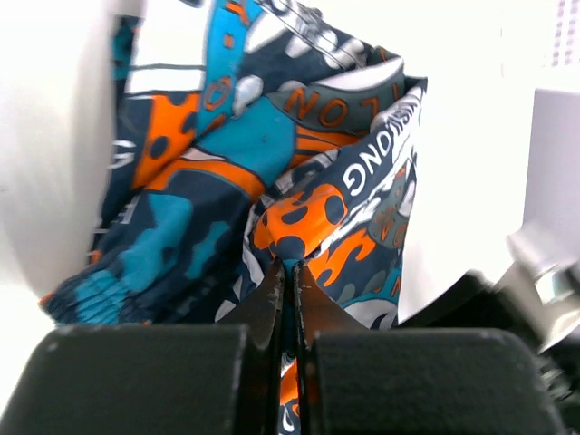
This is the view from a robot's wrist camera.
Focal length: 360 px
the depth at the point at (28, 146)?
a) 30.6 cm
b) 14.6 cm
b
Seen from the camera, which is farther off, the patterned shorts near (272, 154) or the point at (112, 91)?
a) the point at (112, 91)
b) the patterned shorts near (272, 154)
b
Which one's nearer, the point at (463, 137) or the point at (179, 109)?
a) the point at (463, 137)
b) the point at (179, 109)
b
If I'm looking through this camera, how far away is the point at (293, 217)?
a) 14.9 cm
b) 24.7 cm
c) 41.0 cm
a
